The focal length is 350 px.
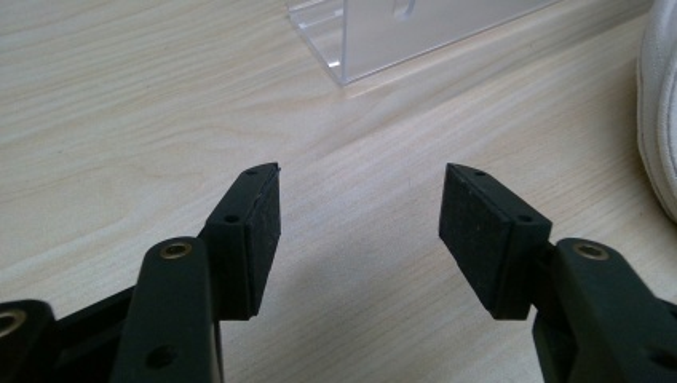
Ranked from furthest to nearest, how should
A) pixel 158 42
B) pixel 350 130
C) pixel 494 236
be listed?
1. pixel 158 42
2. pixel 350 130
3. pixel 494 236

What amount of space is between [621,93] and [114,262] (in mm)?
241

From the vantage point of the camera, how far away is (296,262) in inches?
5.05

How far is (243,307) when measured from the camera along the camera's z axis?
8.0cm

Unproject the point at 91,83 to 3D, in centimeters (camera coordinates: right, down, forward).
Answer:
(-12.1, -5.3, 16.9)

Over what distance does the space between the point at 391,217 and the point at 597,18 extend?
18.2 centimetres

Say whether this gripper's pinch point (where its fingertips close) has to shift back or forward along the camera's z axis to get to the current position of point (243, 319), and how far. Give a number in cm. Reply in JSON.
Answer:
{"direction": "back", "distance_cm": 3.1}

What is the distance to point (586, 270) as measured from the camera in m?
0.061

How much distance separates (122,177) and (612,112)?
226 mm

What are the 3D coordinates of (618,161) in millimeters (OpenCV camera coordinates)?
(124, -13, 152)

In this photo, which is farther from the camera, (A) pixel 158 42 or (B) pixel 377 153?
(A) pixel 158 42

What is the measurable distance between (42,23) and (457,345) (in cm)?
26.0

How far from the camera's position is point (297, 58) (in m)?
0.180

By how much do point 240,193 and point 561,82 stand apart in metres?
0.173

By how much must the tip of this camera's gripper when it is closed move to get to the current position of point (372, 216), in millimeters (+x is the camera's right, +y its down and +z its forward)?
(4, 8, 26)

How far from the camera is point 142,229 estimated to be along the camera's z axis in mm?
133

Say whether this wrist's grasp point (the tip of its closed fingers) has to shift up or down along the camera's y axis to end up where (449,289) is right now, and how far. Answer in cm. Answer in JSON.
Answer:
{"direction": "down", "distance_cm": 3.3}

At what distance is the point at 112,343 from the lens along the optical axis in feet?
0.210

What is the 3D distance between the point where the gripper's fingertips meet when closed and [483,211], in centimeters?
4.0

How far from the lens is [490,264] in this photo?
0.252ft

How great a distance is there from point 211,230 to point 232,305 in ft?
0.062

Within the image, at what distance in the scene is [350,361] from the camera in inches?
4.44

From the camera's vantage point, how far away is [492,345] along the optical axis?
0.116 m

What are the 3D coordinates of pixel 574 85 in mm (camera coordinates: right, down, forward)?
(119, -54, 174)

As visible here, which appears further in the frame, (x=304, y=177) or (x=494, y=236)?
(x=304, y=177)

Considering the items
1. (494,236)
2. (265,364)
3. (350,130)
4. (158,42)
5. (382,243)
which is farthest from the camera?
(158,42)
